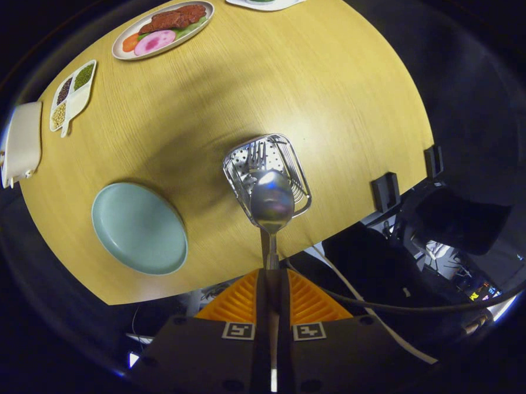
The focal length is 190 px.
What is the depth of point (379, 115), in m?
0.300
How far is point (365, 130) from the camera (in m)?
0.305
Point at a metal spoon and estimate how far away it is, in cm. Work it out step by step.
Position in the image: (271, 203)
Edge pixels: (253, 219), (290, 219)
Size in pixels = 290 - 253 = 37 px
True size: about 3.0 cm
Distance = focal length * true size / size in pixels = 190 * 3.0 / 37 = 15.4 cm
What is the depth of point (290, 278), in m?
0.125
